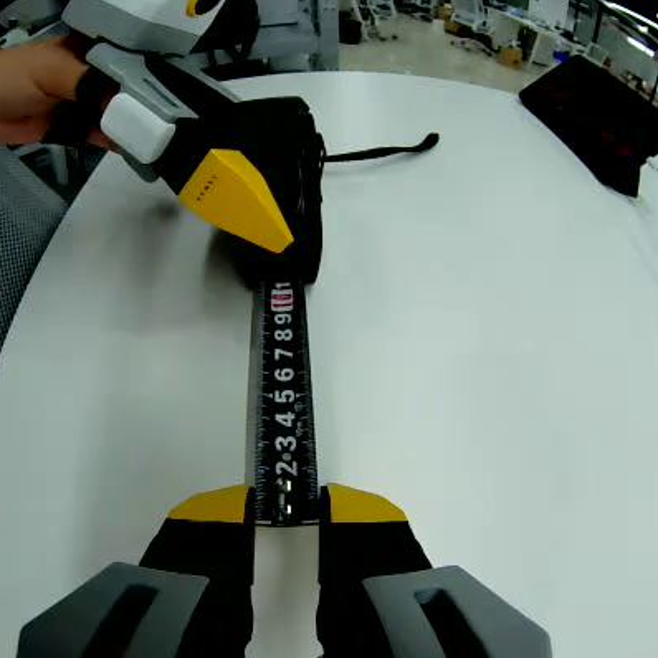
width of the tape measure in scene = 21 millimetres
